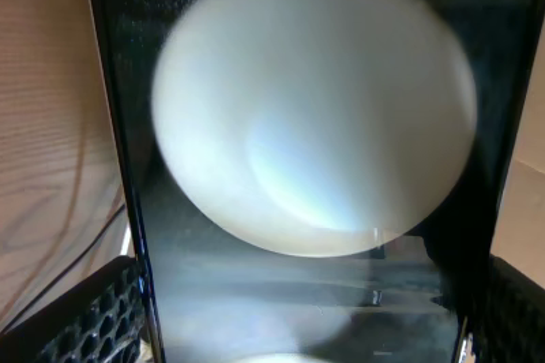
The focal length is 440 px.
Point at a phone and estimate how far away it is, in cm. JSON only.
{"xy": [372, 309], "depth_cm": 9.4}
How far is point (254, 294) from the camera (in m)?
0.09
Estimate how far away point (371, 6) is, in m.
0.07
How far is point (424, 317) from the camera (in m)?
0.10
